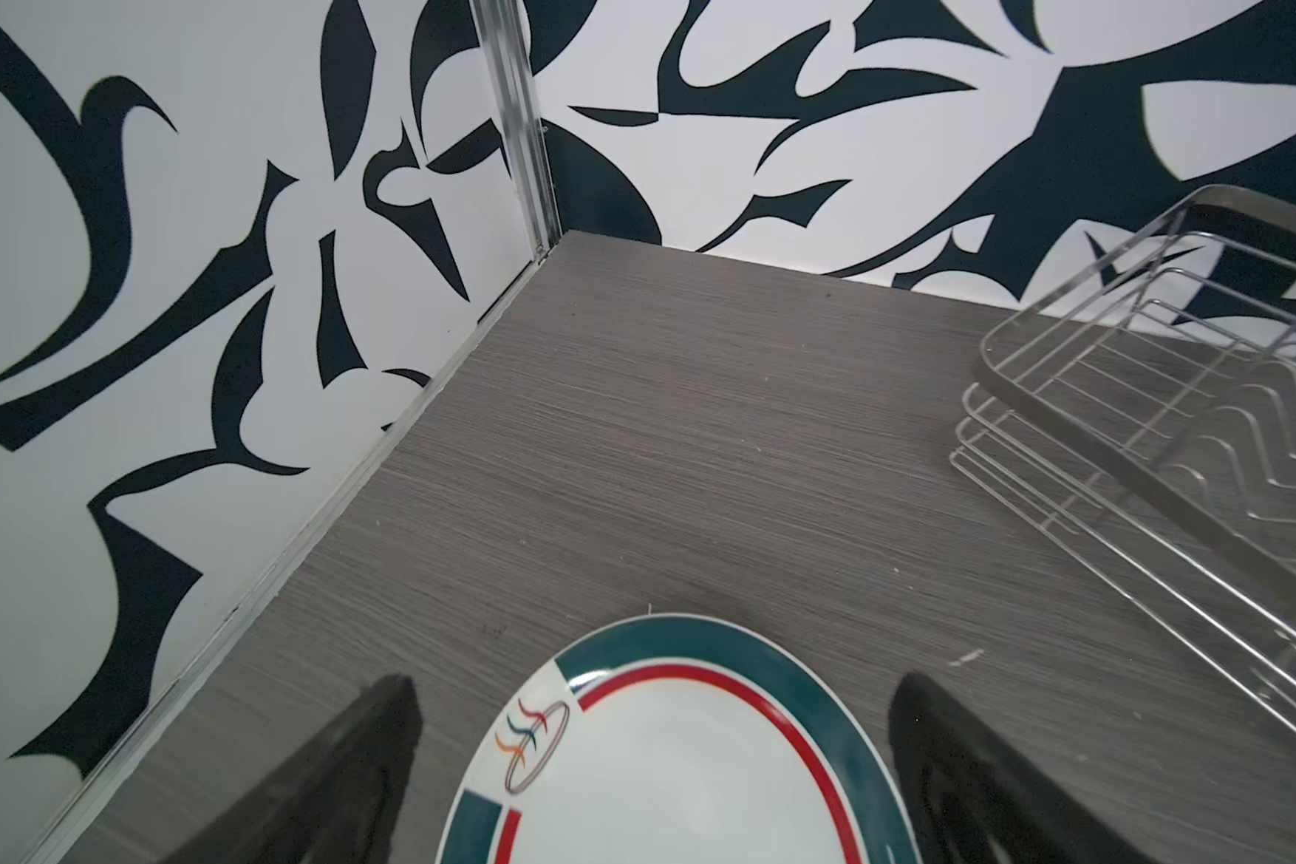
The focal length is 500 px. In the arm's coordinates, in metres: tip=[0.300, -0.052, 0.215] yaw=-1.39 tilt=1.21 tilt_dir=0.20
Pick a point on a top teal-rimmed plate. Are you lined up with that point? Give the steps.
Top teal-rimmed plate: at (687, 784)
Spot straight below the gripper: (659, 829)
Error right in the picture: about 0.014 m
Error up in the picture: about 0.016 m
Picture right, in the arm's axes = (cos(yaw), sin(yaw)) = (cos(-1.39), sin(-1.39)) = (0.180, -0.984)
Picture up, in the arm's axes = (-sin(yaw), cos(yaw)) = (0.984, 0.180)
Move = error right * picture right + error up * picture up = 0.014 * (0.180, -0.984) + 0.016 * (0.984, 0.180) = (0.018, -0.011) m
Goal = tip + move = (0.300, -0.052) + (0.018, -0.011) = (0.318, -0.063) m
Distance to move = sqrt(0.018^2 + (-0.011)^2) = 0.021 m
Lined up (within 0.02 m)? 0.021 >= 0.02, so no
